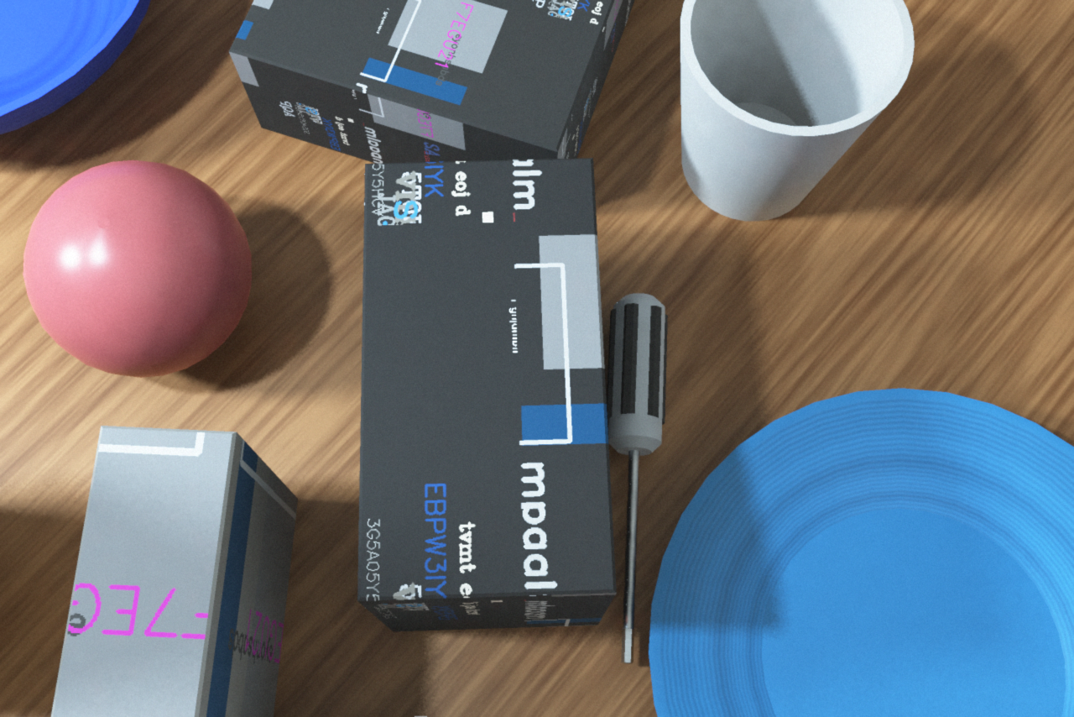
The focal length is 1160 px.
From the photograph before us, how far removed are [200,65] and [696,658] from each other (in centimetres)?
27.0

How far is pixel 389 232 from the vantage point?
31.1cm

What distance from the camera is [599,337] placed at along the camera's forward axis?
30.2 cm

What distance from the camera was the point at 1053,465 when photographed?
359 mm

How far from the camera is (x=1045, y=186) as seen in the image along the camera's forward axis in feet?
1.33

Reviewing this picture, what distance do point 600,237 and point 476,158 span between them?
0.05m

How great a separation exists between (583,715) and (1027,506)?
0.499ft

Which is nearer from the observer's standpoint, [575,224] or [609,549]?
[609,549]

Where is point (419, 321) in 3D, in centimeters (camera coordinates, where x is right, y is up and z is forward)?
(-3.1, 1.0, 30.3)

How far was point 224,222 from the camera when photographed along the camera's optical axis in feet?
1.14

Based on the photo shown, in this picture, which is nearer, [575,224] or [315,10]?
[575,224]

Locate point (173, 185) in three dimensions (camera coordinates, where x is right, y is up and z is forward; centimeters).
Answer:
(-10.7, 5.1, 33.9)

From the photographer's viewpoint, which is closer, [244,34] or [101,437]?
[101,437]

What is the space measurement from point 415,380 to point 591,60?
5.12 inches

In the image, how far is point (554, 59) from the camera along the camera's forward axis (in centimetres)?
36.5

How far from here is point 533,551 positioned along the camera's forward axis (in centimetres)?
28.4

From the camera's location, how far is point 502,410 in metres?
0.30

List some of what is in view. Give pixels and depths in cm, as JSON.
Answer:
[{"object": "box", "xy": [483, 398], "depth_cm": 29.7}, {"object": "ball", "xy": [138, 269], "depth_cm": 32.6}]
